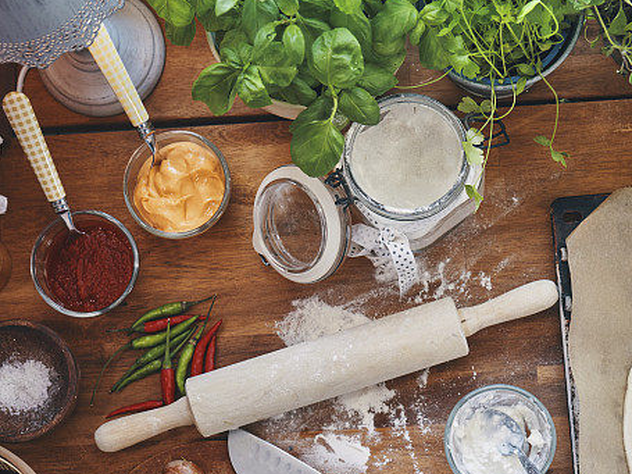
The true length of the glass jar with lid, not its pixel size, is 0.197 m.
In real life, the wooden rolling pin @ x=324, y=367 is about 0.406 m long.
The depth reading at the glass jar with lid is 0.935 m.
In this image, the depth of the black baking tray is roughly 0.991 m.
